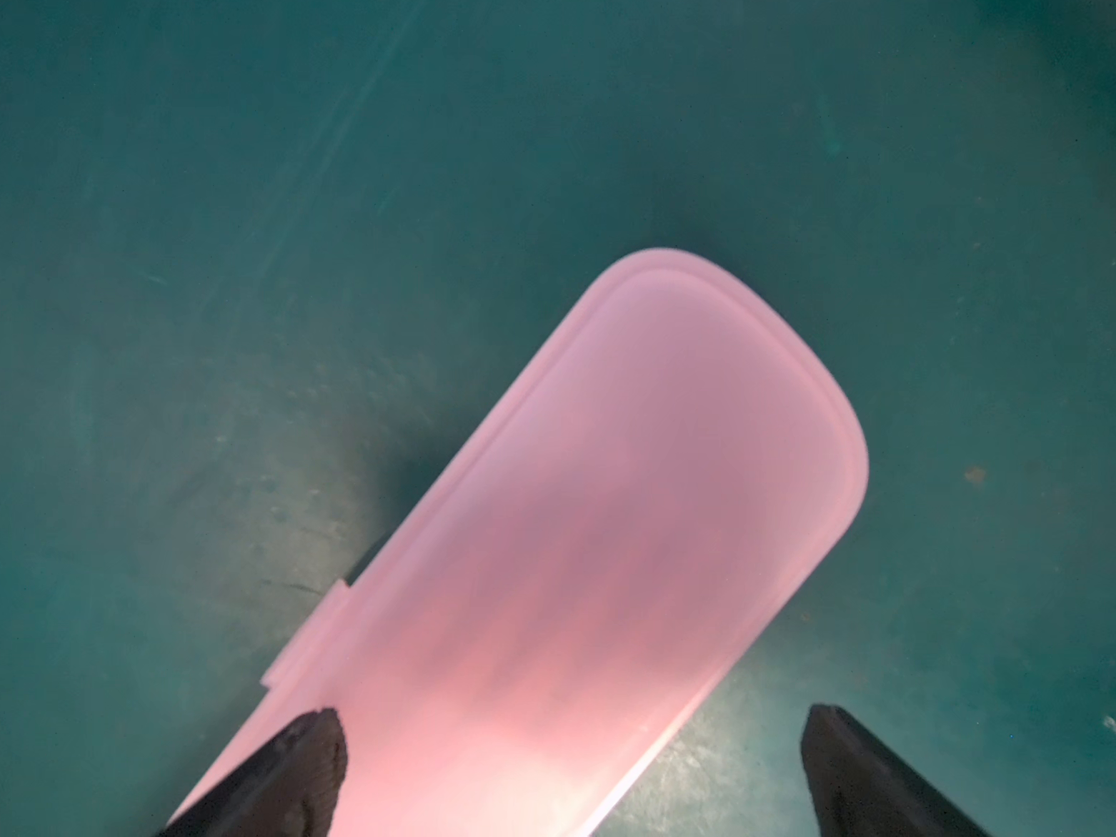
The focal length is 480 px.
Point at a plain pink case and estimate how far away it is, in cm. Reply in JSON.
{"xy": [648, 495], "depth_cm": 10.8}
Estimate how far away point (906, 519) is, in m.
0.121
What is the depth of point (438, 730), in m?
0.109
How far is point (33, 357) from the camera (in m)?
0.096
